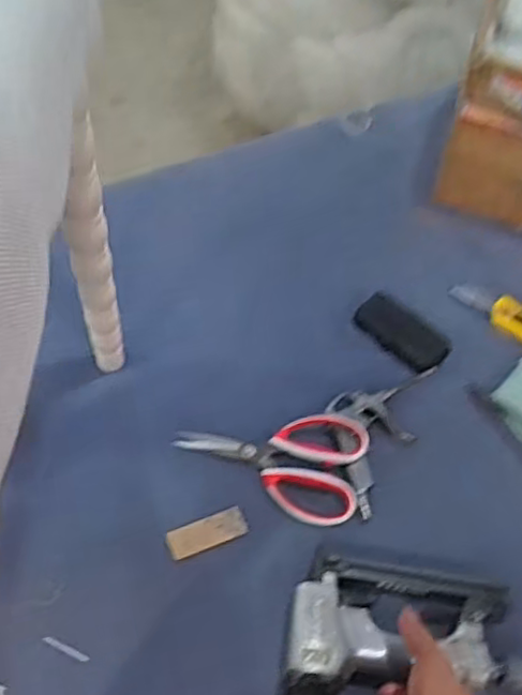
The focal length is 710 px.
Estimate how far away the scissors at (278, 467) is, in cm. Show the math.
Edges: (174, 446), (361, 422)
Real span across the view: about 19.3 cm
Span in the image = sqrt((361 - 174)^2 + (446 - 422)^2) = 189 px
Depth = focal length * real span / span in the image = 710 * 19.3 / 189 = 72.5 cm
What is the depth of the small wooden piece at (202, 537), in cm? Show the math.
Edges: (168, 549), (245, 519)
Real span across the view: about 8.0 cm
Span in the image = sqrt((245 - 168)^2 + (549 - 519)^2) = 83 px
Depth = focal length * real span / span in the image = 710 * 8.0 / 83 = 68.4 cm
